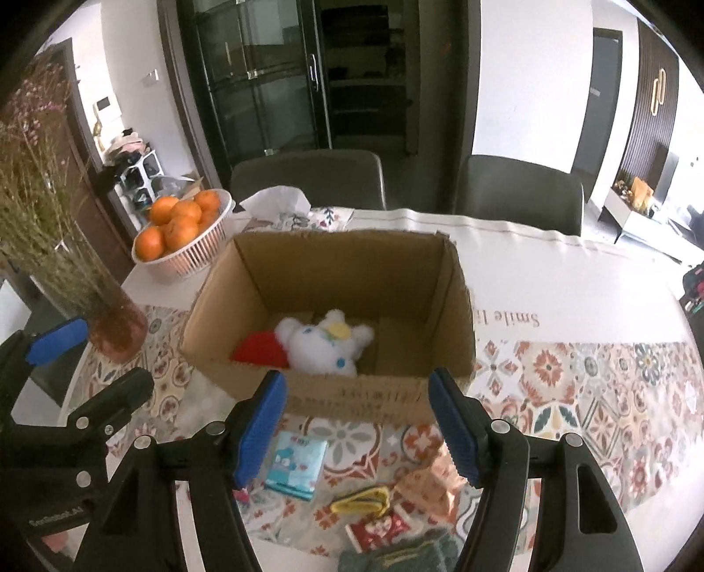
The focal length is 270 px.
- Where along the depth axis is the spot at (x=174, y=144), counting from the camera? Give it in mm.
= 1181
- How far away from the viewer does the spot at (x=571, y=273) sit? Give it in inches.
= 16.1
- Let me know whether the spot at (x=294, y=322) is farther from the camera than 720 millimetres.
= no
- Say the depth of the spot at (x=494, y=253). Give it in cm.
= 45.2
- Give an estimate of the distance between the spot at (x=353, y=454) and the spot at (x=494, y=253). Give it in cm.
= 41.1
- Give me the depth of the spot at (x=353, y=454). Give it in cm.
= 26.7
